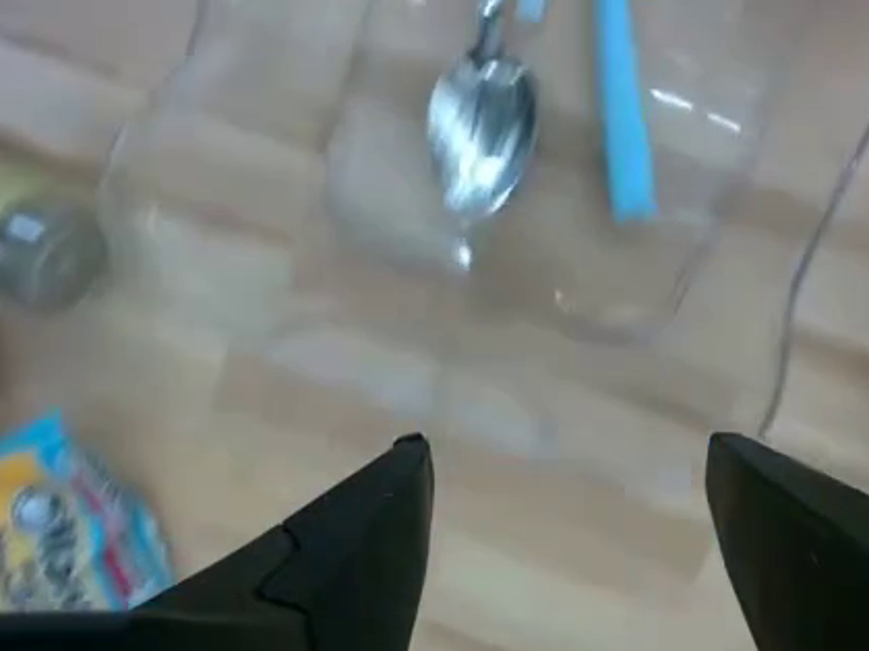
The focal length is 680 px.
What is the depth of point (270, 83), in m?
0.252
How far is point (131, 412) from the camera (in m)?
0.291
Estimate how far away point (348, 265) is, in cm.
26.6
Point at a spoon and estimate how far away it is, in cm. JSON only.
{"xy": [481, 133], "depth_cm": 23.9}
